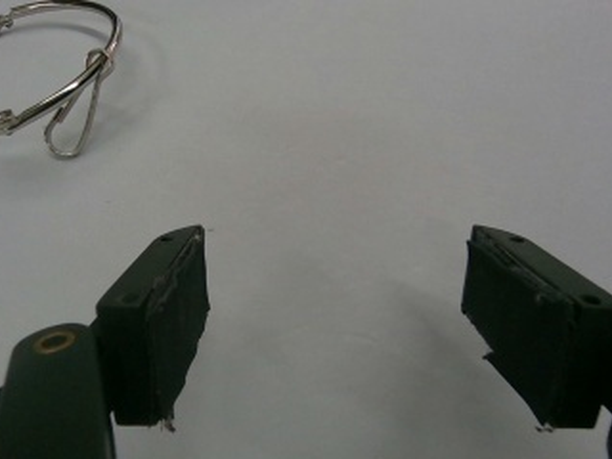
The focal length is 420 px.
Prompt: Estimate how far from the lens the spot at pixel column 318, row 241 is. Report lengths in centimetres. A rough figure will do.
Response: around 13 centimetres

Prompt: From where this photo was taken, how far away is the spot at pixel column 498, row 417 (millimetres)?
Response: around 107 millimetres

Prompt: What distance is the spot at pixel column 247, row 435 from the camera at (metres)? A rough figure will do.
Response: around 0.10 metres

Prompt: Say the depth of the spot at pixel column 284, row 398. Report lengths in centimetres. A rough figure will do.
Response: around 11 centimetres

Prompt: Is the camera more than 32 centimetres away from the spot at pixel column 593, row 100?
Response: no

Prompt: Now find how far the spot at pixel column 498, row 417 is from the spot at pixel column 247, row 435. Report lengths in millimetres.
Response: around 64 millimetres

